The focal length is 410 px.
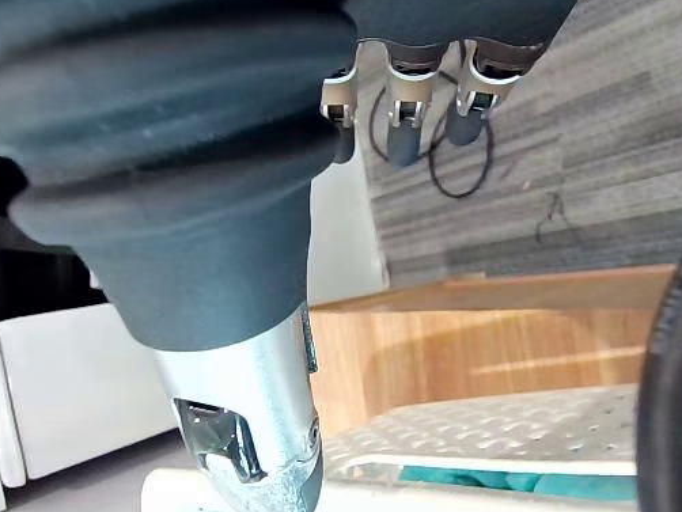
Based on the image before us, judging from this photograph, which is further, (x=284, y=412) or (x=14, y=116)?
(x=284, y=412)

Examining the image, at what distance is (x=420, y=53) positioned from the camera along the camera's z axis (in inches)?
4.50

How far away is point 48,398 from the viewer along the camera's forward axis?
0.41m

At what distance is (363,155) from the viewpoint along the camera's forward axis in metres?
0.83

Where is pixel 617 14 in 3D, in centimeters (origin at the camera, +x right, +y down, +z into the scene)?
(33.8, -29.5, 50.7)

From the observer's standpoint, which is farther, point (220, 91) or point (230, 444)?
point (230, 444)

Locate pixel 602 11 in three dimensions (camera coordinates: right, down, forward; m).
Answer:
(0.327, -0.306, 0.519)

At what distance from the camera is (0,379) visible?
391 mm

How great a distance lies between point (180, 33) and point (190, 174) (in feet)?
0.04

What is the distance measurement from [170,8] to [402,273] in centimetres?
76.6

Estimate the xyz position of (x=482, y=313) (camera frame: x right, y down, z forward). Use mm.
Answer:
(65, 26, 189)

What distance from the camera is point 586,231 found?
553 mm

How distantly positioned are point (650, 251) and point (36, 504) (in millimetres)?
688

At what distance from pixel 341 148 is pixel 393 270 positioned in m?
0.63

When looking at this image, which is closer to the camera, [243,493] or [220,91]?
[220,91]

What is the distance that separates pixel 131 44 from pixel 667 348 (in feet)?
0.21

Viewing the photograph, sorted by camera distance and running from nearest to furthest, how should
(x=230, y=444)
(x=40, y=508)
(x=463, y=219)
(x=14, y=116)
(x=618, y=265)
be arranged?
(x=14, y=116)
(x=230, y=444)
(x=40, y=508)
(x=618, y=265)
(x=463, y=219)

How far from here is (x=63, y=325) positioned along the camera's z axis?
1.387 feet

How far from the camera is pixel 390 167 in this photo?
786 mm

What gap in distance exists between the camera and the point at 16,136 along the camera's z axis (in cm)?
4.0

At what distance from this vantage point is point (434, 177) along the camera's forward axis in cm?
72.1

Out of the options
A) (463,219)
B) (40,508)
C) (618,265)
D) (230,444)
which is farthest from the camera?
(463,219)

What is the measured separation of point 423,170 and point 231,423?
715 millimetres
